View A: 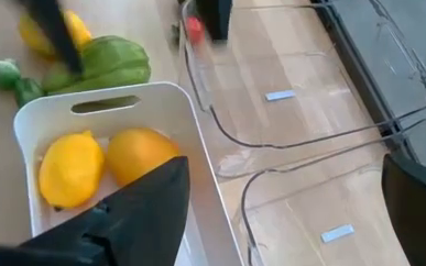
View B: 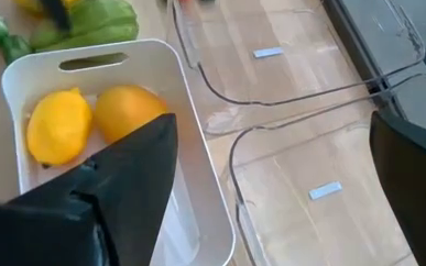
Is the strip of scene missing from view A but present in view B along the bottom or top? bottom
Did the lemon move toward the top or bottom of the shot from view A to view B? top
